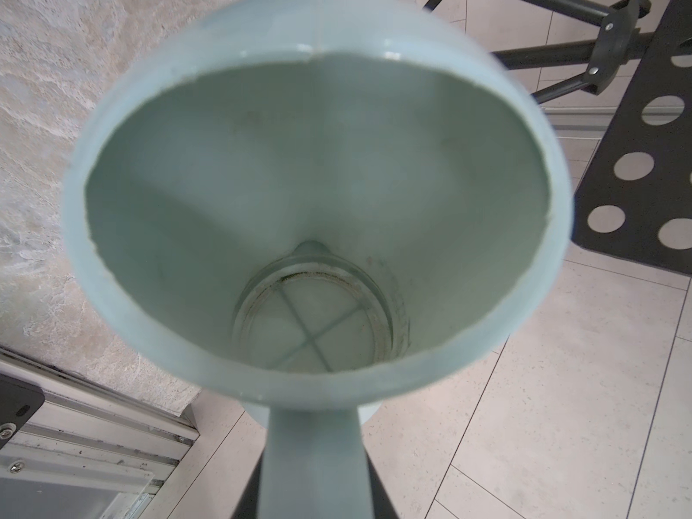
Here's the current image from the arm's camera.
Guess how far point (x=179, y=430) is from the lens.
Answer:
37.0 cm or so.
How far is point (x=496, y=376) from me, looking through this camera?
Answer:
37.4 cm.
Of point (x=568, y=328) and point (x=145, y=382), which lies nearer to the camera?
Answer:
Point (x=145, y=382) is closest.
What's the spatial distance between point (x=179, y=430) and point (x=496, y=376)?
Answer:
Somewhere around 42.4 cm.
